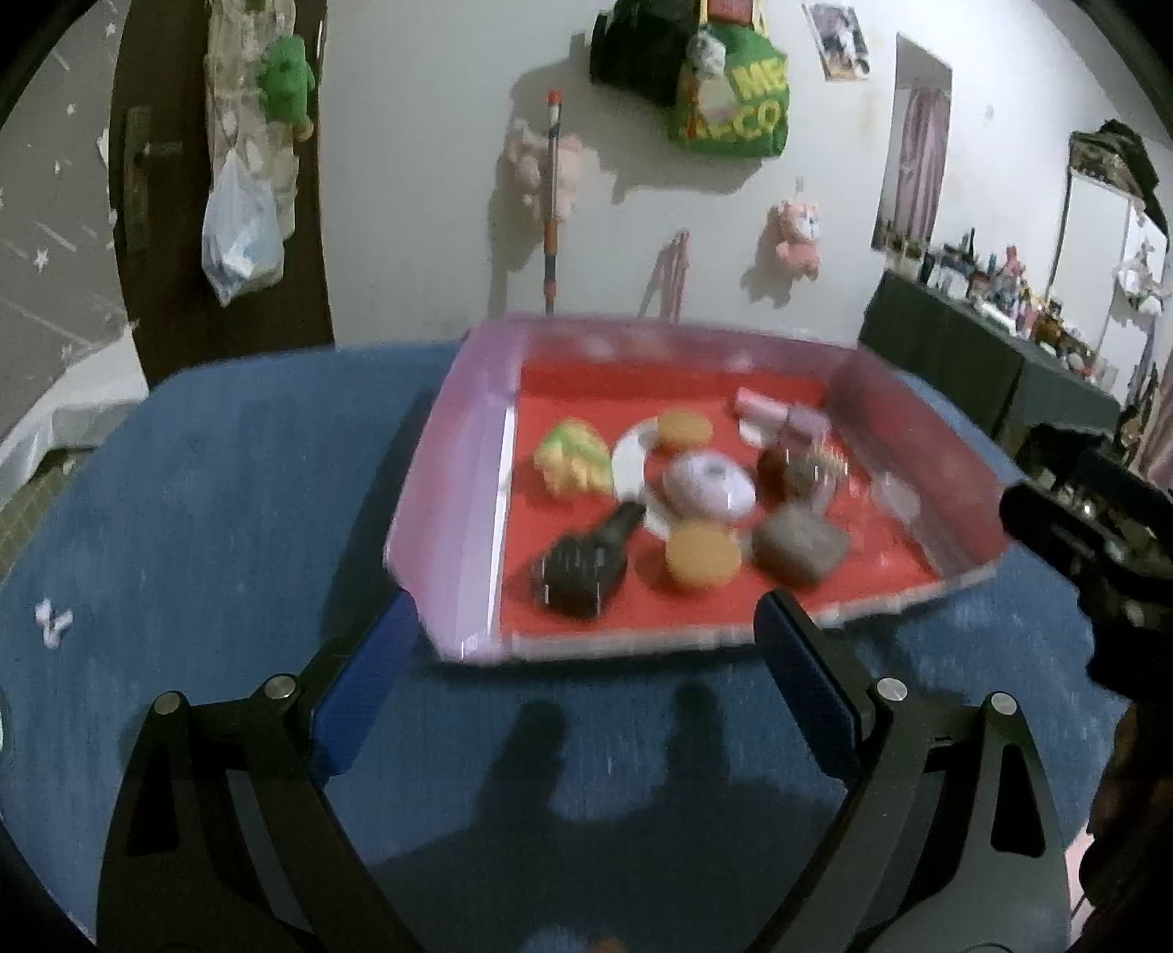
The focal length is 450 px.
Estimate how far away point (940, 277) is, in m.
1.12
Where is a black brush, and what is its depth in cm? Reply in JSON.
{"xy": [587, 565], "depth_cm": 18.8}
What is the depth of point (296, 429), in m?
0.29
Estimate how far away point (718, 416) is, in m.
0.33
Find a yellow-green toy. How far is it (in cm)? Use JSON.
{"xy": [572, 459], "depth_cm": 23.7}
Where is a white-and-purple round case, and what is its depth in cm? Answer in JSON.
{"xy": [708, 484], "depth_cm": 23.4}
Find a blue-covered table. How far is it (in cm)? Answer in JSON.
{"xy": [221, 514], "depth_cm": 21.8}
